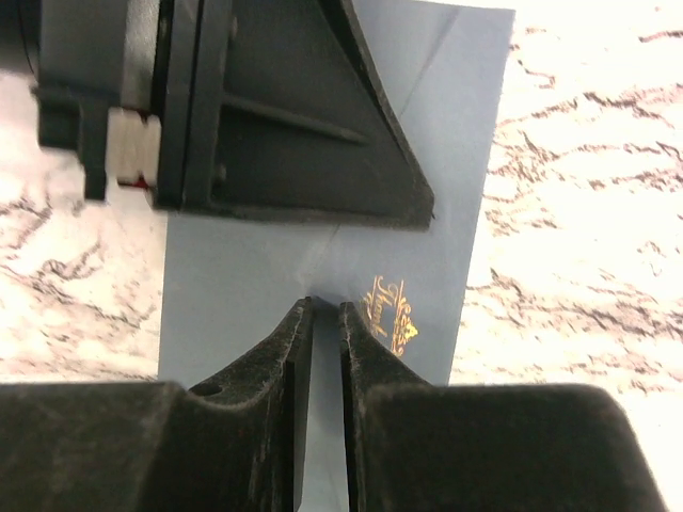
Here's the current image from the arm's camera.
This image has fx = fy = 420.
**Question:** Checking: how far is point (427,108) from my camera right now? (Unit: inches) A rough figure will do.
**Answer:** Estimated at 5 inches.

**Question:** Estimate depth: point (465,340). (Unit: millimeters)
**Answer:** Roughly 151 millimeters.

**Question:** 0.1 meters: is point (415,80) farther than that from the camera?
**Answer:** Yes.

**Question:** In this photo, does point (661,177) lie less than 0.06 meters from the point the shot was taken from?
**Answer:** No.

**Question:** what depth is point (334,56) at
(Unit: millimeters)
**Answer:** Roughly 105 millimeters.

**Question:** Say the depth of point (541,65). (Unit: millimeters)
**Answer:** 134 millimeters or so.

